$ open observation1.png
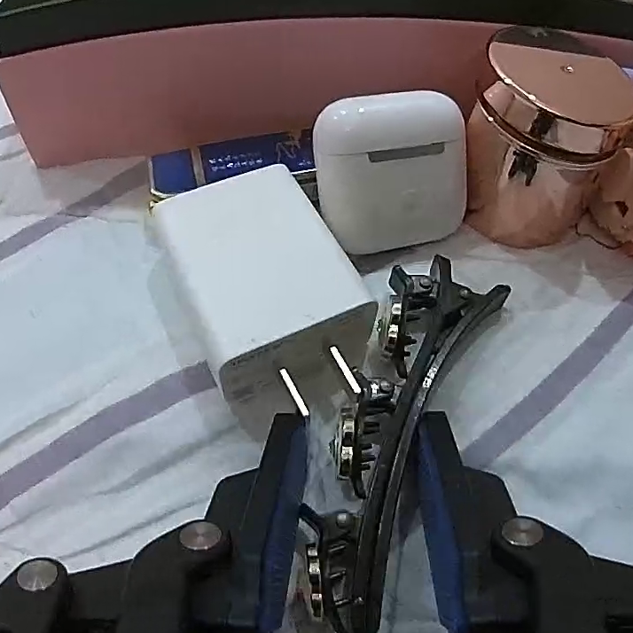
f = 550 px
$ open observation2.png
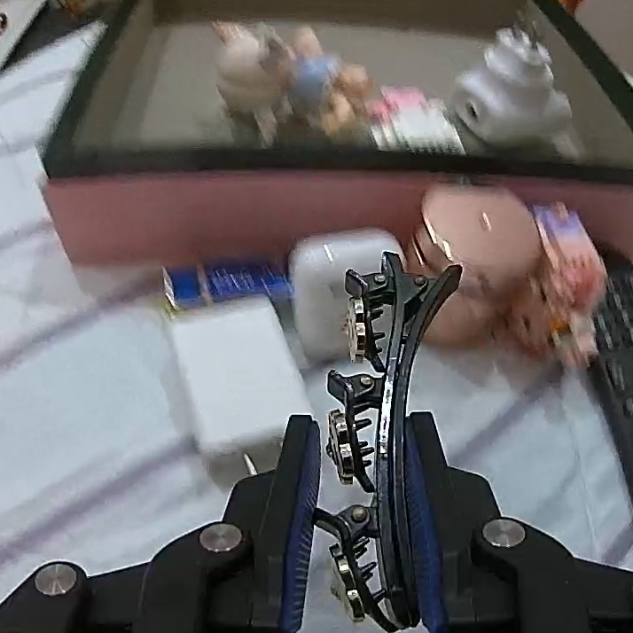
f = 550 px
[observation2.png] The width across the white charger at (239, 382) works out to 3.9cm.
